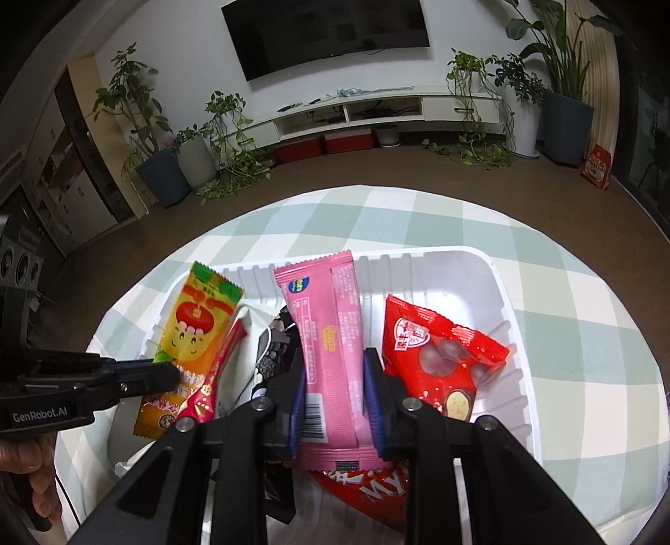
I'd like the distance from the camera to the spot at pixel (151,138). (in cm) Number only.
138.7
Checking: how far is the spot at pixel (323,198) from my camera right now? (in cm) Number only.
27.3
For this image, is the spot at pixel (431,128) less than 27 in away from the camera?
no
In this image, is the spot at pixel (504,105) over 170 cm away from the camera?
no
